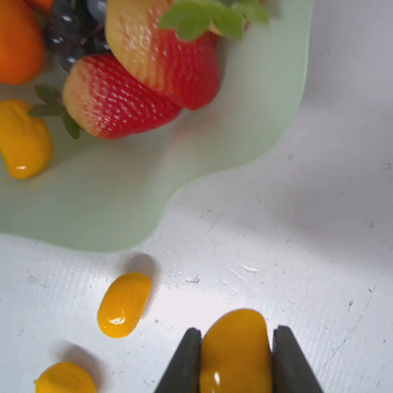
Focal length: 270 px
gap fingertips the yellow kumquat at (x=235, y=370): 0.017 meters
